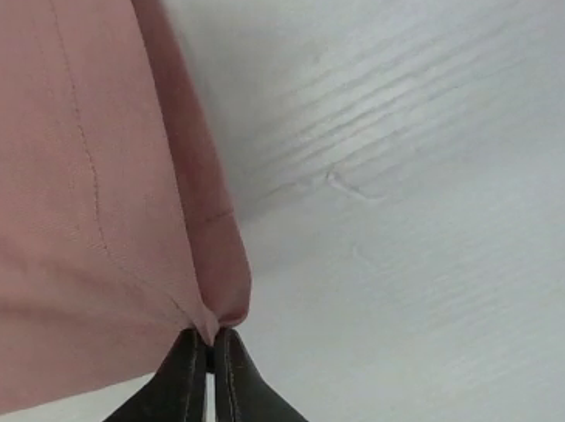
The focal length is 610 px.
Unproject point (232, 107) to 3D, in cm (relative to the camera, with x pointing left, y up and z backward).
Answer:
(1.4, 2.9, -17.4)

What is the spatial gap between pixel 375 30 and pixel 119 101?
0.235ft

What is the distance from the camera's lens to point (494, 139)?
0.185 meters

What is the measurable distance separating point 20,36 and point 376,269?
124mm

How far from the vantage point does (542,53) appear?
0.584 ft

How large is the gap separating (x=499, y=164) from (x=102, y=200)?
11.7 cm

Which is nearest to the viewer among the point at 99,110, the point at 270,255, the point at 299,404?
the point at 99,110

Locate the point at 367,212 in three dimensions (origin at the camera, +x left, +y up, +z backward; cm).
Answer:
(-2.5, -0.1, -18.9)

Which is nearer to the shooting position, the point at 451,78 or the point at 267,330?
the point at 451,78

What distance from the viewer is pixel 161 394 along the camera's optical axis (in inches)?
3.83

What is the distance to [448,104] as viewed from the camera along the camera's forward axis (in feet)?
0.591

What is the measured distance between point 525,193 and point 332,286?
0.209ft

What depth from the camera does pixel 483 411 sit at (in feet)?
0.717

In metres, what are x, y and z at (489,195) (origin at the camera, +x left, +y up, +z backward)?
(-0.061, 0.004, -0.190)

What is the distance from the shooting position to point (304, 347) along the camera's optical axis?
20.3cm

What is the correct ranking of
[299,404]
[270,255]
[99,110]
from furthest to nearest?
1. [299,404]
2. [270,255]
3. [99,110]

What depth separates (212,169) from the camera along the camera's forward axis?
0.178 m

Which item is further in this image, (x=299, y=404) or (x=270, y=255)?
(x=299, y=404)

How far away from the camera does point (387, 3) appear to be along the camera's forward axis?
0.170 m

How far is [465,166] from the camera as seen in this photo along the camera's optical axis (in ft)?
0.612

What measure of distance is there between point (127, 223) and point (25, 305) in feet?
0.148

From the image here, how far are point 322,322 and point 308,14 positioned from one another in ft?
0.309
